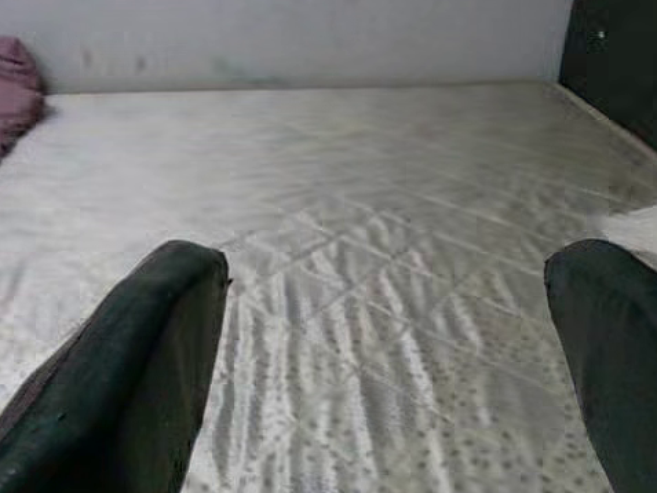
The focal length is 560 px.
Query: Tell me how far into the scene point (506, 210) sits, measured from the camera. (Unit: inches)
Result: It's about 33.8 in away.
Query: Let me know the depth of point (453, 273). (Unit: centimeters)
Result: About 72.7 cm from the camera.
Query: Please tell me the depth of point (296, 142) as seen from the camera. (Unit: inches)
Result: Its depth is about 41.8 in.
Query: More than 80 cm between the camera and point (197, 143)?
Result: Yes
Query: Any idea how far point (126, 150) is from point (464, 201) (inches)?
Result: Approximately 24.3 in.
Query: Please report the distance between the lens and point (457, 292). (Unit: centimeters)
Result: About 69.3 cm.
